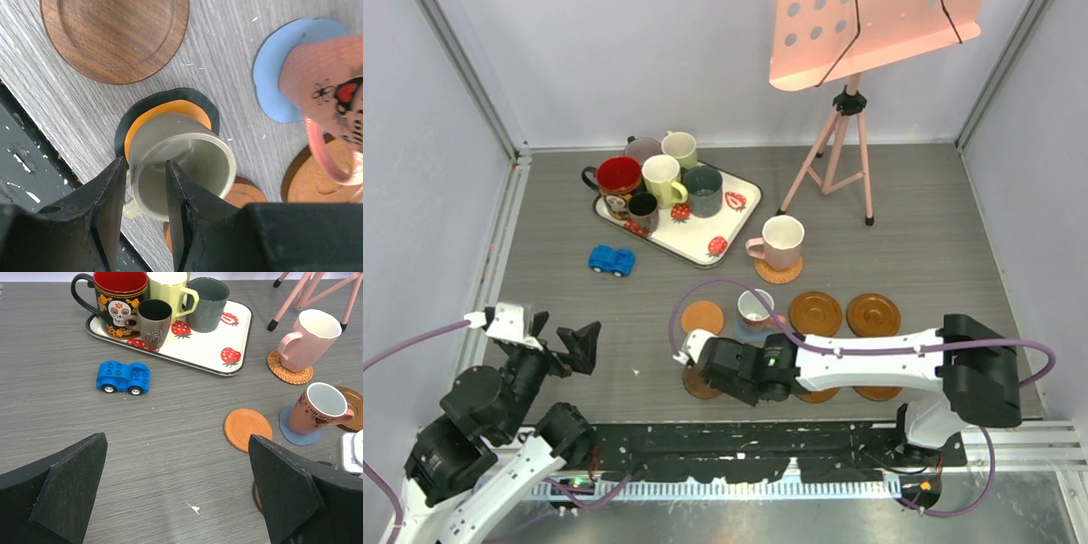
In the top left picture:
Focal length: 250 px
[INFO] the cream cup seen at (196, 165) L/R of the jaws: right
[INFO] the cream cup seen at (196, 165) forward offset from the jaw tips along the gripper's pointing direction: 2.1 centimeters
